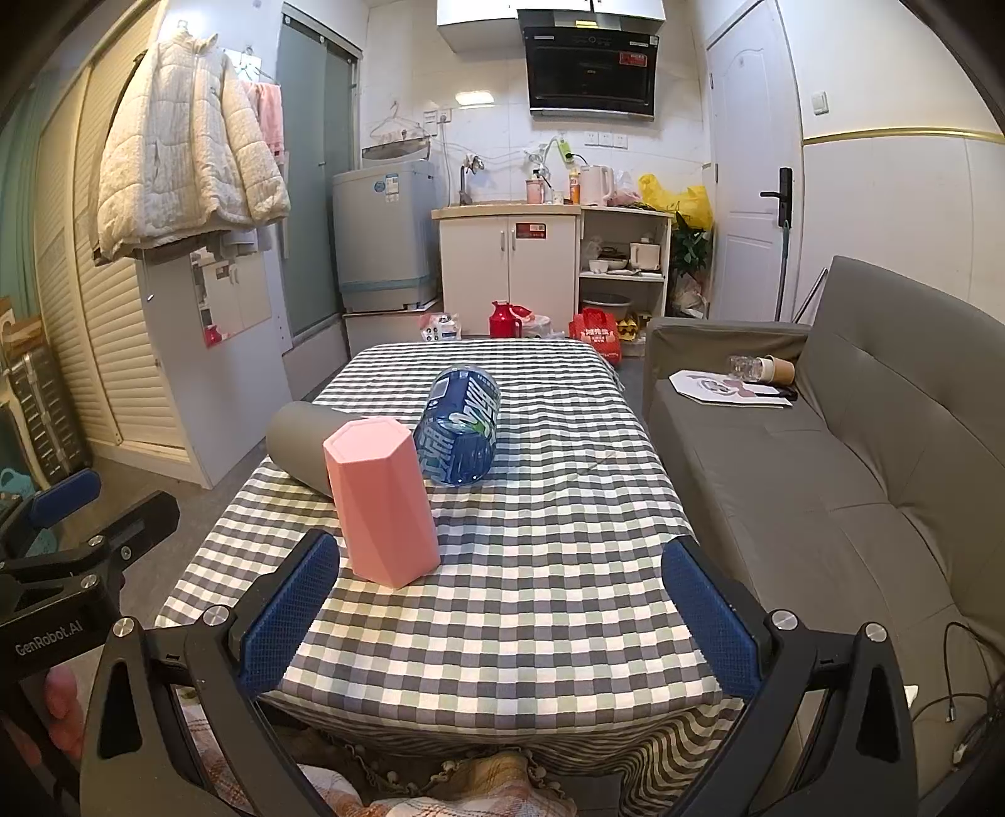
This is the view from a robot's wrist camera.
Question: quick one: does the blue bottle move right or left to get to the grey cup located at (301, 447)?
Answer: left

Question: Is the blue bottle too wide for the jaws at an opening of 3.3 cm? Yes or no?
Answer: Yes

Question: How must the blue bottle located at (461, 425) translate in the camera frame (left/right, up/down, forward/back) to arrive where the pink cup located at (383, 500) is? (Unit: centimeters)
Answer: left 3.5; down 4.1; back 8.5

